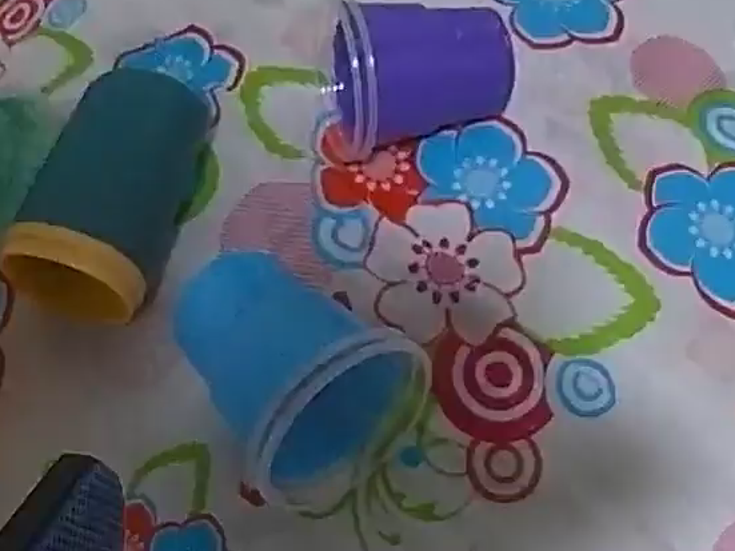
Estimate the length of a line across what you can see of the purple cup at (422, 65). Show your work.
Actual span ≈ 5.8 cm
Endpoints: (422, 6), (422, 134)
Span in the image = 134 - 6 = 128 px
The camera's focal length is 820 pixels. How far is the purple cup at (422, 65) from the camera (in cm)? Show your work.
Distance = focal length × actual span / span in the image = 820 × 5.8 / 128 = 37.2 cm
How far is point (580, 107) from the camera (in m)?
0.41
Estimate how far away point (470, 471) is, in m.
0.31
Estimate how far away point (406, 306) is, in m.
0.35
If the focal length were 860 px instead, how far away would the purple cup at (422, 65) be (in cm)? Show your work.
Distance = focal length × actual span / span in the image = 860 × 5.8 / 128 = 39.0 cm
